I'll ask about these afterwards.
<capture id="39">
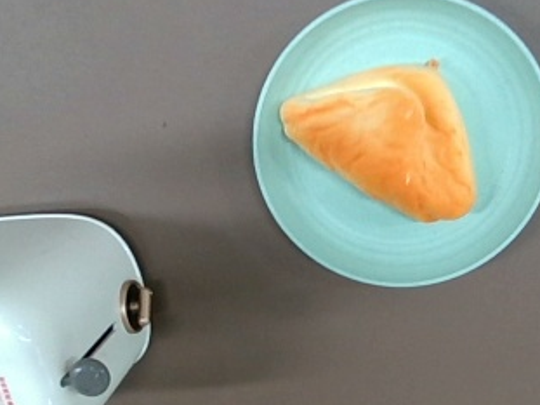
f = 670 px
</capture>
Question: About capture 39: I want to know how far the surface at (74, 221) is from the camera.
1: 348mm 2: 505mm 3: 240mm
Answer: 2

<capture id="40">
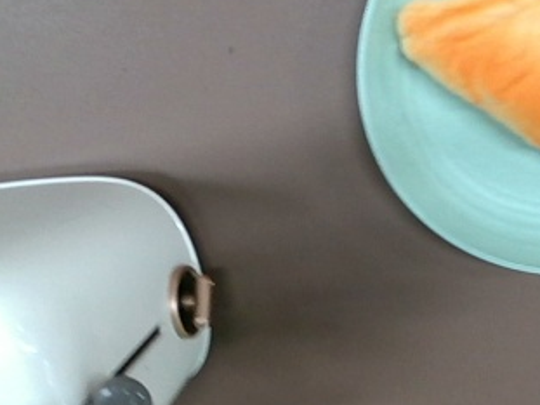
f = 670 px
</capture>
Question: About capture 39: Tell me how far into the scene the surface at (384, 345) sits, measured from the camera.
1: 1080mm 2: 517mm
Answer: 2

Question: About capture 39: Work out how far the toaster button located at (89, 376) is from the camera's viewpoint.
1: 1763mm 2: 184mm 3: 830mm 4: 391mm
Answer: 4

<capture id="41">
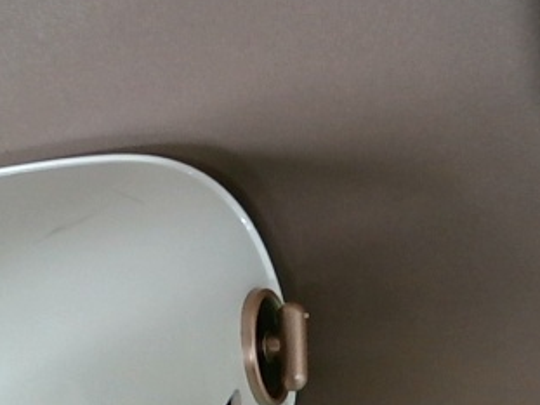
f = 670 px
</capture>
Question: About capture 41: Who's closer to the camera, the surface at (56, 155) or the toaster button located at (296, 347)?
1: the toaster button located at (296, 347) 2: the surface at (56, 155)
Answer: 1

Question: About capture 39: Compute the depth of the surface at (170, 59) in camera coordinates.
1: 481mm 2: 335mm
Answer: 1

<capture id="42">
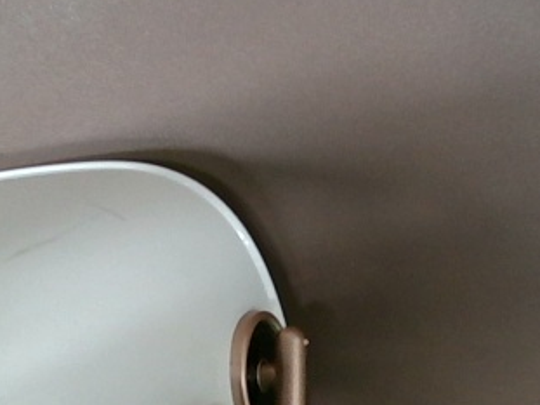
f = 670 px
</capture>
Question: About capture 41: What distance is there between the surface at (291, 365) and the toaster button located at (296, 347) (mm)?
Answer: 7mm

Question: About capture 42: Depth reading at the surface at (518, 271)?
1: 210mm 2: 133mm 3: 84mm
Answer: 1

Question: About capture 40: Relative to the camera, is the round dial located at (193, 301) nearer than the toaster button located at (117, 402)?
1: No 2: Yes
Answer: 1

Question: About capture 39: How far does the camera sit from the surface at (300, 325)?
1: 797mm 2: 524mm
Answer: 2

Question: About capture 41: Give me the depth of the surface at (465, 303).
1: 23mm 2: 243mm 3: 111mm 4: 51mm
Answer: 2

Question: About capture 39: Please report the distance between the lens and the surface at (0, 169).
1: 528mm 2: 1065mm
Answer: 1

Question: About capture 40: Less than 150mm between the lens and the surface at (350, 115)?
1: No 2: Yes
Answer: 1

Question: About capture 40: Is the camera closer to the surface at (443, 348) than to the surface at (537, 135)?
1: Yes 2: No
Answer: 2

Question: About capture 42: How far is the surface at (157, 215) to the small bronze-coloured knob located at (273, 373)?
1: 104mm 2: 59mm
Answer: 2

